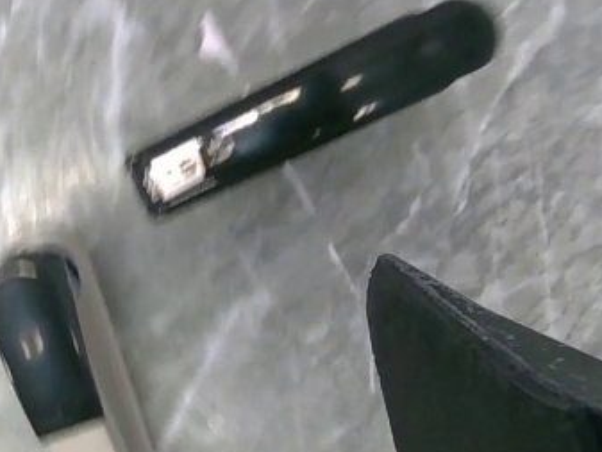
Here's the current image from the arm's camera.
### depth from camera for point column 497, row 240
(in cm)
32.5 centimetres, roughly.

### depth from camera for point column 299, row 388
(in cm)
31.3 centimetres, roughly.

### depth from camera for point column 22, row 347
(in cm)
23.4 centimetres, roughly.

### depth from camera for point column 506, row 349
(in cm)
10.0 centimetres, roughly.

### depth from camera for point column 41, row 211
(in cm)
28.7 centimetres, roughly.

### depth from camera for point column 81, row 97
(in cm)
28.6 centimetres, roughly.

